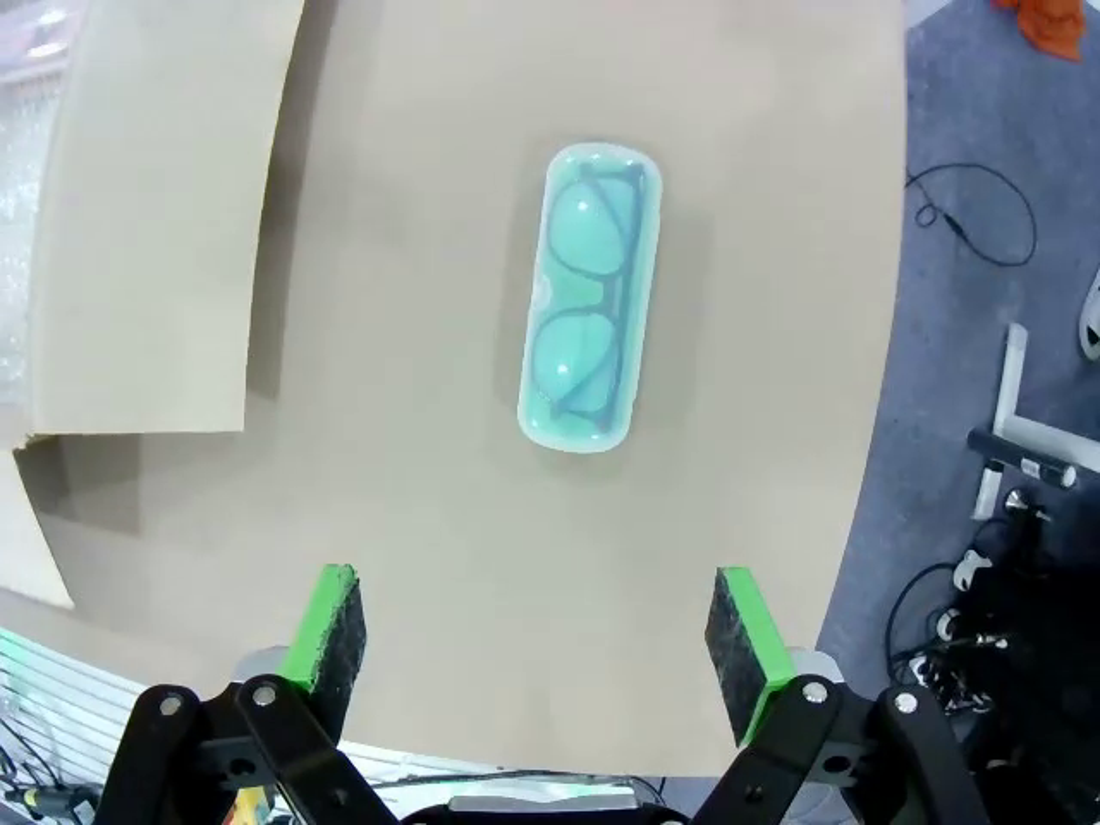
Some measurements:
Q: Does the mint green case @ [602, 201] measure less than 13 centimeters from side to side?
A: Yes
